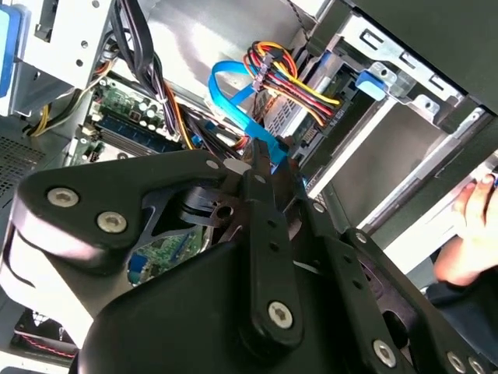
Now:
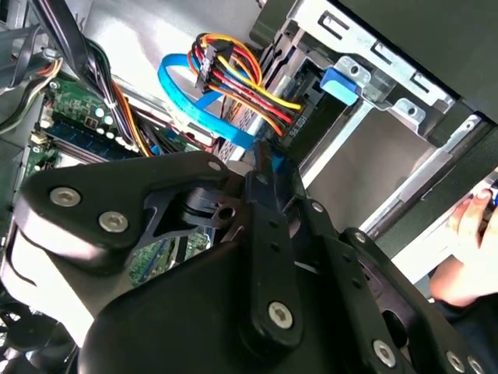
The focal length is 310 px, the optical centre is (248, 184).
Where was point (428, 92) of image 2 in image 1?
[442, 90]
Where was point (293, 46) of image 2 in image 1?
[328, 50]
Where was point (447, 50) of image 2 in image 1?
[458, 57]
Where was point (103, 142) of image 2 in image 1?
[144, 134]
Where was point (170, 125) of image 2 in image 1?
[209, 118]
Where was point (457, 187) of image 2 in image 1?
[464, 166]
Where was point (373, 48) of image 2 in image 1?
[401, 56]
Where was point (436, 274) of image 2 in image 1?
[440, 255]
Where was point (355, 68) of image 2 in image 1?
[385, 71]
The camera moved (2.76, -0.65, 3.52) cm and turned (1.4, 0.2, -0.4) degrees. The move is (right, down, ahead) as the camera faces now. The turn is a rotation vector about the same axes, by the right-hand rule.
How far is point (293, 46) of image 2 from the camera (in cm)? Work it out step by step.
Same point in image 1: (328, 50)
Lens distortion: small
Without the rotation = (328, 50) rotated by (-1.4, -0.2, 0.4) degrees = (327, 60)
Disparity in x = 327 - 293 = 34 px
Pixels from centre = 327 - 248 = 79 px
Depth = (focal length * move right - pixels from centre * move ahead) / disparity = (310 * 2.76 - 79 * 3.52) / 34 = (855.6 - 278.08) / 34 = 577.52 / 34 = 17.0 cm
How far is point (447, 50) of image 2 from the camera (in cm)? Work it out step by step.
Same point in image 1: (458, 57)
Lens distortion: small
Without the rotation = (458, 57) rotated by (-1.4, -0.2, 0.4) degrees = (455, 67)
Disparity in y = 67 - 50 = 17 px
Pixels from centre = 67 - 184 = -117 px
Depth = (focal length * move down - pixels from centre * move ahead) / disparity = (310 * (-0.65) - (-117) * 3.52) / 17 = (-201.5 - (-411.84)) / 17 = 210.34 / 17 = 12.4 cm
